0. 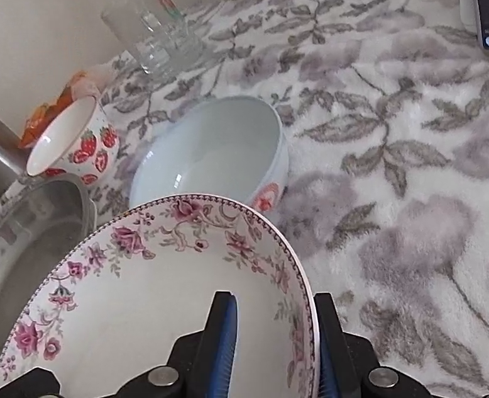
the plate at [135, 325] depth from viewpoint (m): 0.178
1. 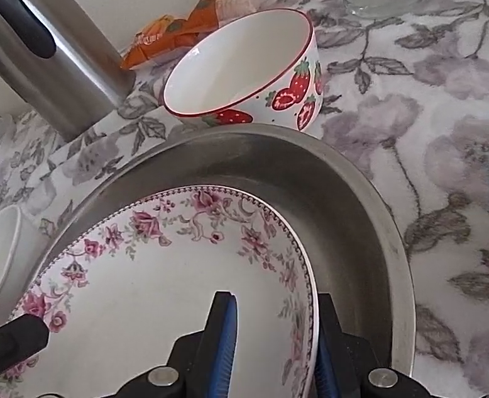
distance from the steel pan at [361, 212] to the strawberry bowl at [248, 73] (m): 0.198
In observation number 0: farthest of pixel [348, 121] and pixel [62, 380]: pixel [348, 121]
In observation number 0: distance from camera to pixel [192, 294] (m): 0.169
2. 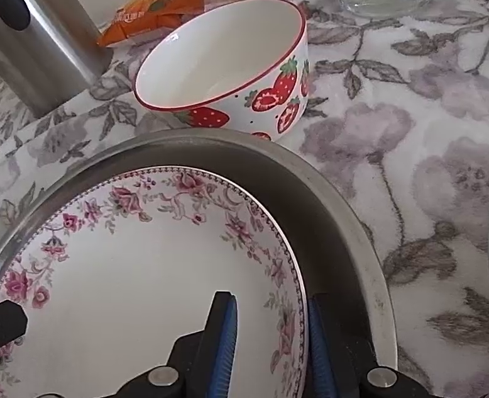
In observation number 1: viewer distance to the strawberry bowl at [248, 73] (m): 0.302
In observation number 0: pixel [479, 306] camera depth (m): 0.160
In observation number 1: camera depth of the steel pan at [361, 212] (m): 0.140
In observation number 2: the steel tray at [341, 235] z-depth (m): 0.126
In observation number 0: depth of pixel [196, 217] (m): 0.169
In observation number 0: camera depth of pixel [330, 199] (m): 0.241
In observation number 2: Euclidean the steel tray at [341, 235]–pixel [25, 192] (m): 0.320
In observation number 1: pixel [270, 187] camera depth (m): 0.196
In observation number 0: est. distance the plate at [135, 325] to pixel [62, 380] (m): 0.056
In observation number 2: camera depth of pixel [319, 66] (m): 0.269
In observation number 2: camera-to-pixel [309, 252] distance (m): 0.134
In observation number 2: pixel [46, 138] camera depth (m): 0.352
